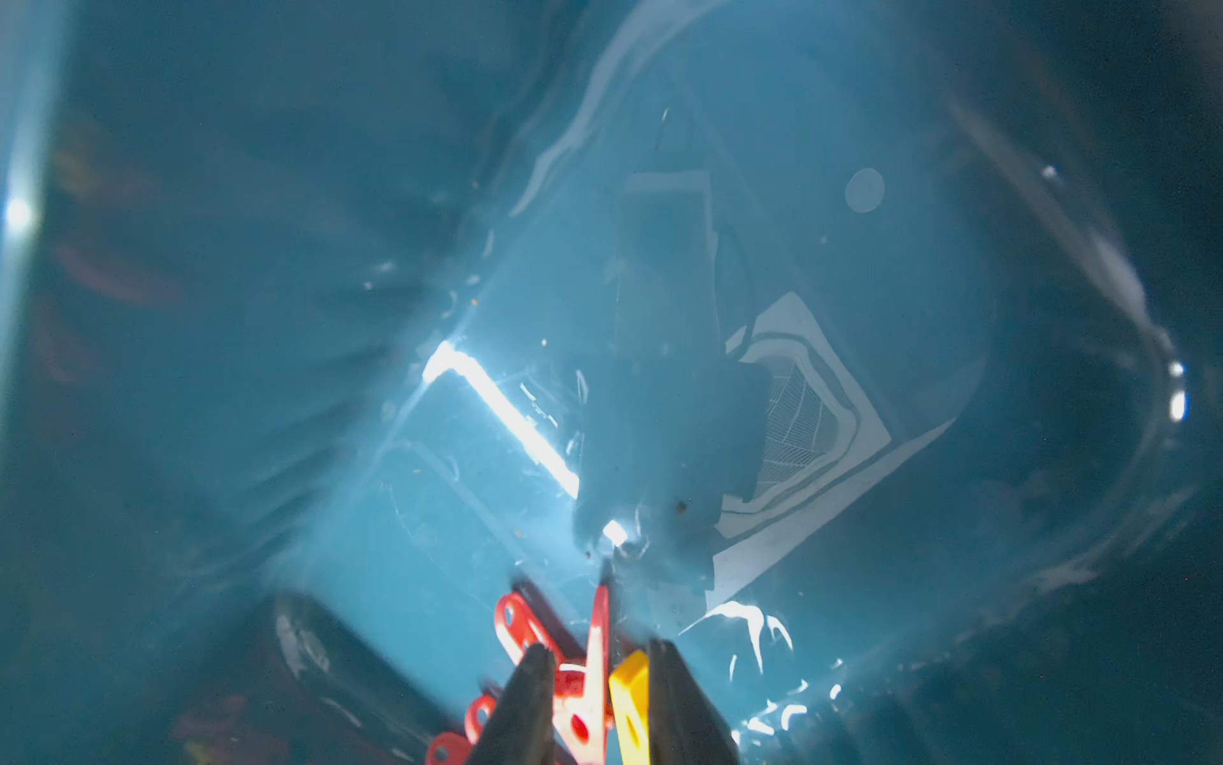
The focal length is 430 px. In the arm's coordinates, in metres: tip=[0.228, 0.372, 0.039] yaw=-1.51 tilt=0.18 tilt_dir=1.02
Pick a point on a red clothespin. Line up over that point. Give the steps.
Red clothespin: pixel (585, 689)
Going straight down, the gripper lands at: (616, 576)
Error right in the picture ≈ -0.006 m
Error up in the picture ≈ -0.023 m
Picture right, in the arm's axes = (cos(yaw), sin(yaw)) = (cos(-1.51), sin(-1.51)) = (0.061, -0.998)
Picture up, in the arm's axes = (-sin(yaw), cos(yaw)) = (0.998, 0.061)
Move = error right * picture right + error up * picture up = -0.006 * (0.061, -0.998) + (-0.023) * (0.998, 0.061) = (-0.023, 0.005) m
Goal = tip + move = (0.228, 0.372) + (-0.023, 0.005) = (0.205, 0.377) m
Distance to move = sqrt((-0.023)^2 + 0.005^2) = 0.024 m
Lined up already (within 0.02 m)? 0.024 >= 0.02, so no
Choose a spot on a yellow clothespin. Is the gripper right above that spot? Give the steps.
Yellow clothespin: pixel (628, 689)
Going straight down, the gripper lands at: (616, 576)
Error right in the picture ≈ 0.005 m
Error up in the picture ≈ -0.019 m
Picture right, in the arm's axes = (cos(yaw), sin(yaw)) = (cos(-1.51), sin(-1.51)) = (0.061, -0.998)
Picture up, in the arm's axes = (-sin(yaw), cos(yaw)) = (0.998, 0.061)
Move = error right * picture right + error up * picture up = 0.005 * (0.061, -0.998) + (-0.019) * (0.998, 0.061) = (-0.019, -0.006) m
Goal = tip + move = (0.228, 0.372) + (-0.019, -0.006) = (0.209, 0.366) m
Distance to move = sqrt((-0.019)^2 + (-0.006)^2) = 0.01992 m
Lined up (within 0.02 m)? 0.01992 < 0.02, so yes
